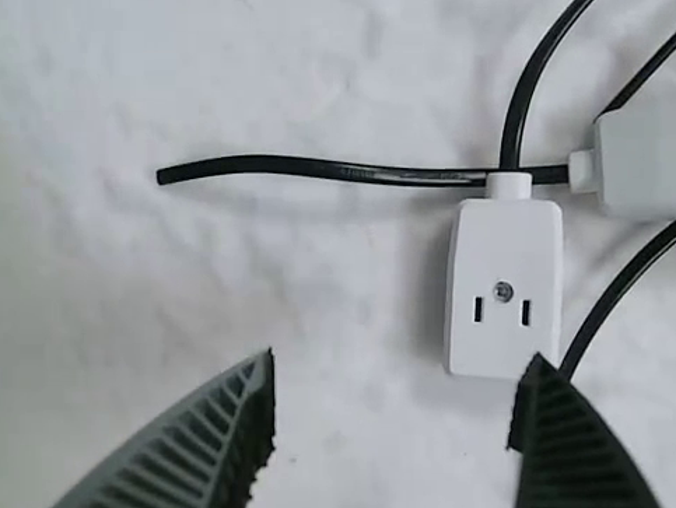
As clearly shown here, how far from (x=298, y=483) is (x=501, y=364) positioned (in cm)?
7.7

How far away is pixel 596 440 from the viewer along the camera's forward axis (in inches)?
3.93

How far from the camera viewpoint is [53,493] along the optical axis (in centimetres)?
21.3

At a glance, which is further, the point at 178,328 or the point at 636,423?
the point at 178,328

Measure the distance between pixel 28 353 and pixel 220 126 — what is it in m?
0.102

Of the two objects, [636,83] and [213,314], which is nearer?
[636,83]

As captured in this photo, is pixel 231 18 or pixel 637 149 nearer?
pixel 637 149

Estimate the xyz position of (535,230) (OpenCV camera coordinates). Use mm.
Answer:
(52, -6, 169)

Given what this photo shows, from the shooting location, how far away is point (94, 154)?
208mm

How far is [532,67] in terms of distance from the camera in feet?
0.587

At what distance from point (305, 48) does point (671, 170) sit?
4.27 inches

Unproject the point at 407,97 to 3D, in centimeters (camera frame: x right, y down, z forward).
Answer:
(2.1, -4.8, 19.3)

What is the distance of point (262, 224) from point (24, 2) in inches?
4.42

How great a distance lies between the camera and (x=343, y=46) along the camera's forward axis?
0.641ft

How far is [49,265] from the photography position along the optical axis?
21.1cm

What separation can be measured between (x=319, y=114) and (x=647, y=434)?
0.440 ft

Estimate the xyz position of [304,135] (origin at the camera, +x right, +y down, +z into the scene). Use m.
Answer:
(-0.011, -0.037, 0.198)

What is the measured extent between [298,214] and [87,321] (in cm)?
8.1

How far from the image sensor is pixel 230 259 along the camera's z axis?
0.663ft

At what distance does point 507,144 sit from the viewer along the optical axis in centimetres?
17.9

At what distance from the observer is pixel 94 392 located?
210mm
